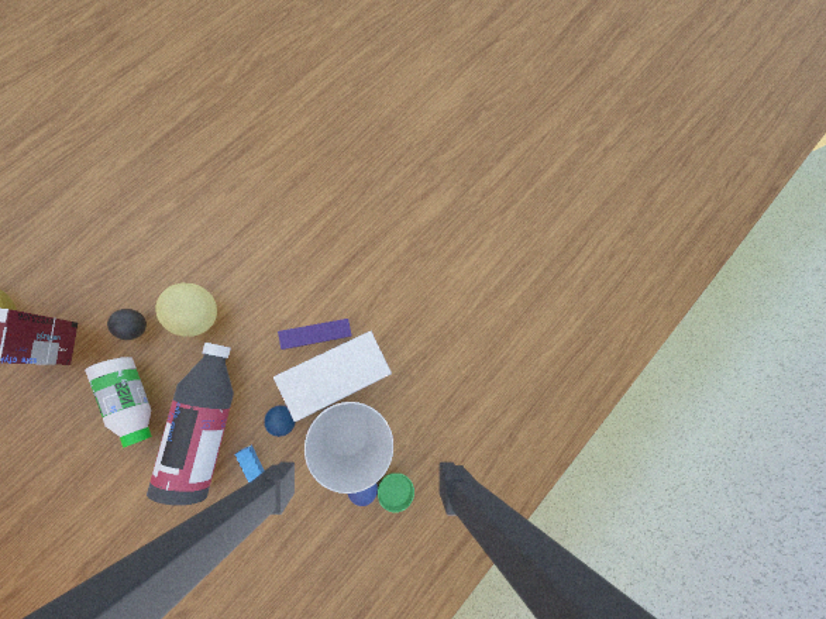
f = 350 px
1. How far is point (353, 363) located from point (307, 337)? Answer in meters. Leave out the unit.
0.102
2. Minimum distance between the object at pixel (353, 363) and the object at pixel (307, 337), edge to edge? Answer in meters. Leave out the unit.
0.009
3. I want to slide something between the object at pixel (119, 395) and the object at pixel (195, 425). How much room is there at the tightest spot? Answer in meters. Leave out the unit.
0.019
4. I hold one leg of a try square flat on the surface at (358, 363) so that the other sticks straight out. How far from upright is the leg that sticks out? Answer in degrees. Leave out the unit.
0
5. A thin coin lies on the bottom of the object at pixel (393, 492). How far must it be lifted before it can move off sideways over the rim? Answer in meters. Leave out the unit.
0.011
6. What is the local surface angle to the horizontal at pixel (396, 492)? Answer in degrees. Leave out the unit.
0
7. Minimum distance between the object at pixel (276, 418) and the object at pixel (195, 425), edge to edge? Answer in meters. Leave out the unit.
0.043
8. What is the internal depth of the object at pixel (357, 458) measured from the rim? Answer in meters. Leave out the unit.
0.095
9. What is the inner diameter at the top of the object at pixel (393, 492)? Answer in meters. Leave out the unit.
0.048
